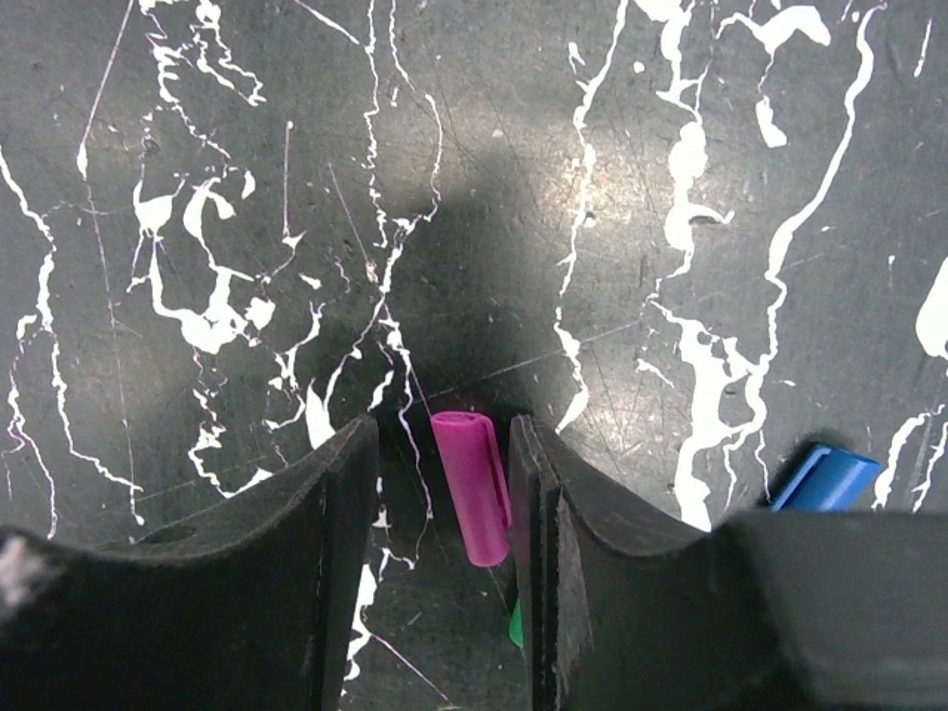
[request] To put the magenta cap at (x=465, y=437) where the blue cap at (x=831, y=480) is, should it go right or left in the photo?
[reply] right
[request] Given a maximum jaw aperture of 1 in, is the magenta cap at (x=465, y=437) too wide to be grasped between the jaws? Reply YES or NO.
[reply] NO
